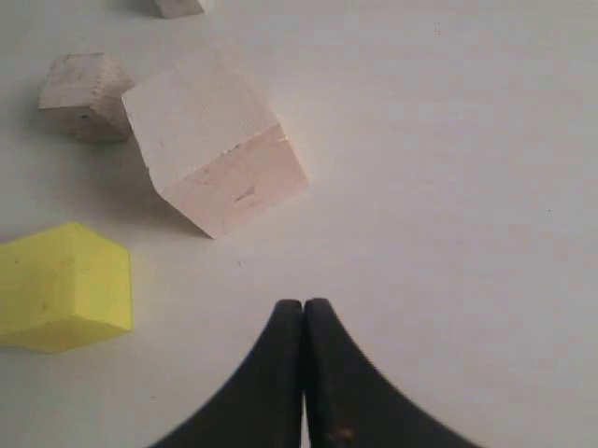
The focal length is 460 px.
Operator: What's the z-distance of the yellow cube at <65, 275> from the camera (inches)? Round it. Just the number.
Robot: 10
Operator: State whether the grainy wood cube at <84, 89> appears left or right of the gripper.
Robot: left
Operator: Determine the left-right offset of the yellow cube at <65, 275> from the fingertips. I need it in inches. Round it. Just the number. Count left as positive.
Robot: 5
Operator: Forward distance along the approach axis, fingertips to the grainy wood cube at <84, 89> (inches)? Round it. Just the number.
Robot: 9
